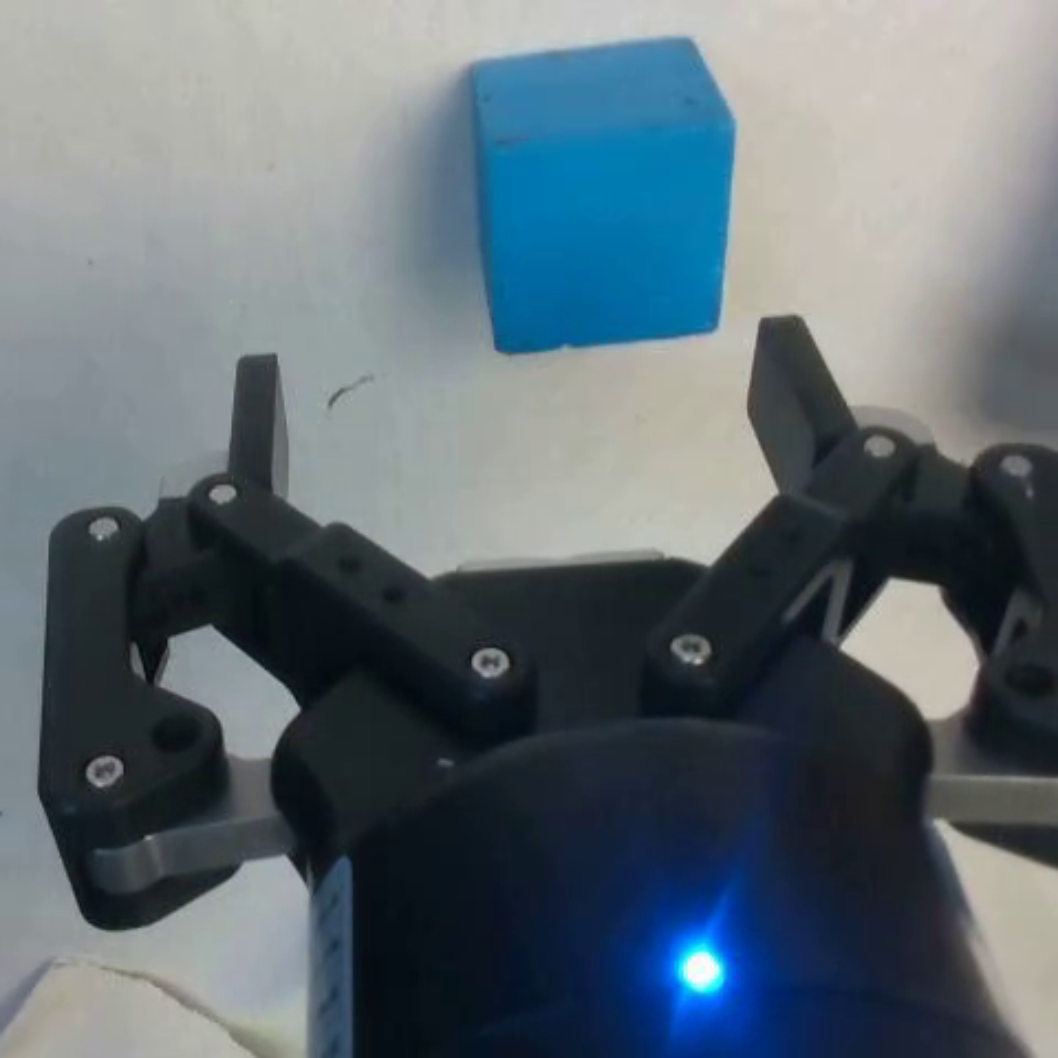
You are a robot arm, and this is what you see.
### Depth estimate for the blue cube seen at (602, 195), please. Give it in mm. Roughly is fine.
Around 278mm.

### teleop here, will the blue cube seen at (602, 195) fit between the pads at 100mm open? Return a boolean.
True

